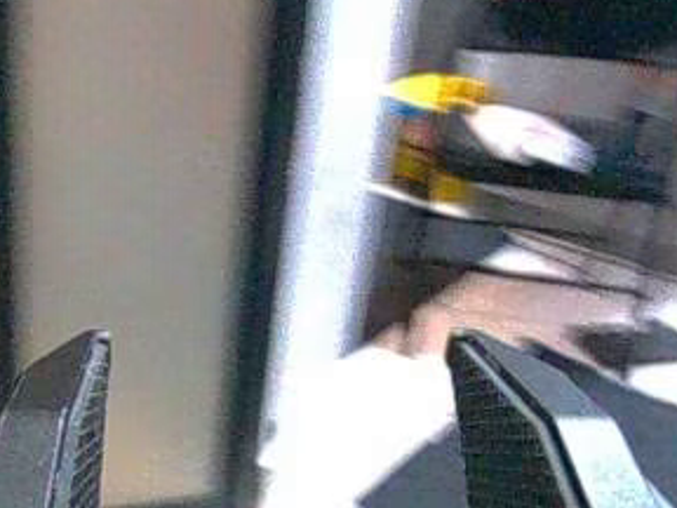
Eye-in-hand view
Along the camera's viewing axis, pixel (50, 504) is 77 mm out.
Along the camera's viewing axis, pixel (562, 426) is 90 mm out.
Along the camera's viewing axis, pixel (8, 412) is 85 mm out.
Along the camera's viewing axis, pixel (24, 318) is 1026 mm out.
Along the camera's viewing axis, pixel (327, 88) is 1212 mm out.
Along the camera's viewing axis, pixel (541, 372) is 101 mm out.
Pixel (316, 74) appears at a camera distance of 1180 mm.
